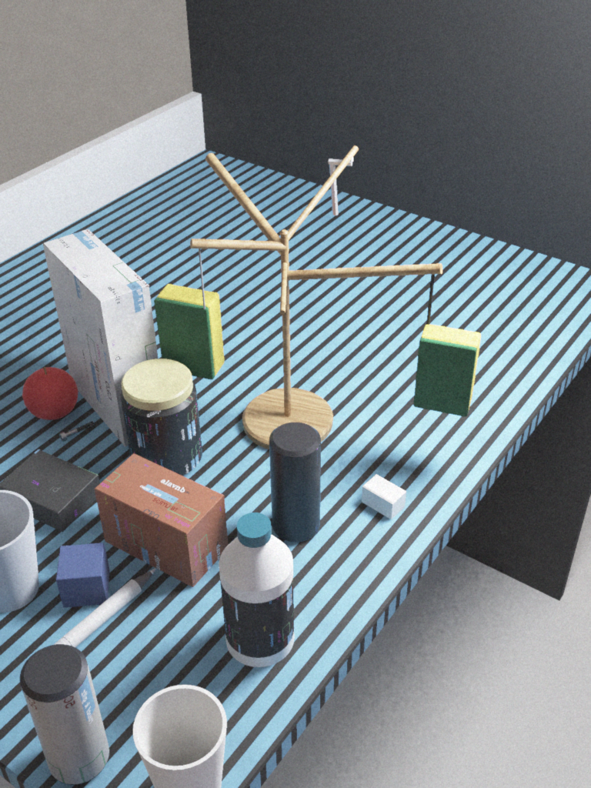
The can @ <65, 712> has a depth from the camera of 72.8 cm.
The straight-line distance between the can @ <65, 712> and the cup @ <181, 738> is 11.1 cm.
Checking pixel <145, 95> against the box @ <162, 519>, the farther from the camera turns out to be pixel <145, 95>.
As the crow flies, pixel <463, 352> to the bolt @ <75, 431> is 48.8 cm.
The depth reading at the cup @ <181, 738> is 78.7 cm.
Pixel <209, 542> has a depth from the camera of 96.0 cm.
